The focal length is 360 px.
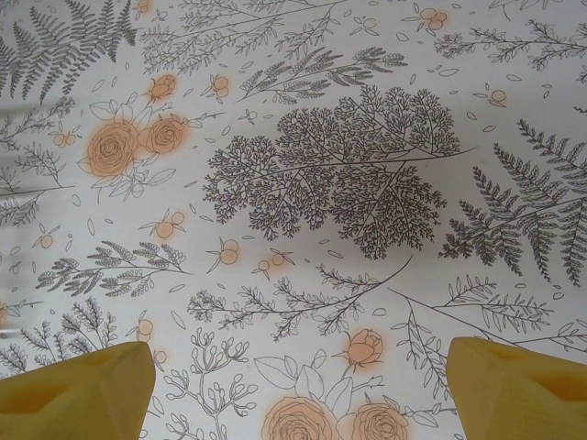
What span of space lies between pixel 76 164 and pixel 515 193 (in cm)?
28.5

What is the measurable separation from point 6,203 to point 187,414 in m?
0.20

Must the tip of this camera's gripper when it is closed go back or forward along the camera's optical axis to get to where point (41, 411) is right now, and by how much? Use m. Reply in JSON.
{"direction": "back", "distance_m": 0.033}

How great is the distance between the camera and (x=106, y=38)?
28.0 cm

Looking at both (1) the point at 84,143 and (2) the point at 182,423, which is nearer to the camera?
(2) the point at 182,423

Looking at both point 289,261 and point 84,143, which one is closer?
point 289,261

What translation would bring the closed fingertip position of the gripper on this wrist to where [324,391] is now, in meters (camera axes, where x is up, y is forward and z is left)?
(-0.054, 0.093, -0.013)

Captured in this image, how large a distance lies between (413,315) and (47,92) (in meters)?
0.31

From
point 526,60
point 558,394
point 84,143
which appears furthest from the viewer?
point 84,143

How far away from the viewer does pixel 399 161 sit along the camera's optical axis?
207 mm

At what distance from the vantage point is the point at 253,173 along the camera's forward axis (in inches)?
8.84

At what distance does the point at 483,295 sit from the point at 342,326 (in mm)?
74

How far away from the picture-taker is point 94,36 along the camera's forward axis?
283 mm

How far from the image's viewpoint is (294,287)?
20.2 centimetres

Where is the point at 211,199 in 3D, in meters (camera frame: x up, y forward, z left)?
(0.013, 0.226, 0.054)

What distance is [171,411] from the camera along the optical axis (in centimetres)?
19.9

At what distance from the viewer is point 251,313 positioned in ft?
0.67

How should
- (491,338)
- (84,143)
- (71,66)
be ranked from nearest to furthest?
(491,338) → (84,143) → (71,66)

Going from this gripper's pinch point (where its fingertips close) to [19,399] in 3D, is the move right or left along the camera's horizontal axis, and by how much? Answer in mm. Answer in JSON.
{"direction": "left", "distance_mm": 55}

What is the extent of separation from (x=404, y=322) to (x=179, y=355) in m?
0.13

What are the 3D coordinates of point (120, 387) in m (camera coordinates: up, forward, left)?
(-0.037, 0.078, 0.039)

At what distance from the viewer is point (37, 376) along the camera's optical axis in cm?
7.2

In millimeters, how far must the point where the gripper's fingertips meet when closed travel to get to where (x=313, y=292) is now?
107

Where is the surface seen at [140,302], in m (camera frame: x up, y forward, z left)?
(-0.051, 0.219, 0.096)

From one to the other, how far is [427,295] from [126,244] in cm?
18.6

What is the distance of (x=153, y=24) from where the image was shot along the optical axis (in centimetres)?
27.3

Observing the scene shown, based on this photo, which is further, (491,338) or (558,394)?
(491,338)
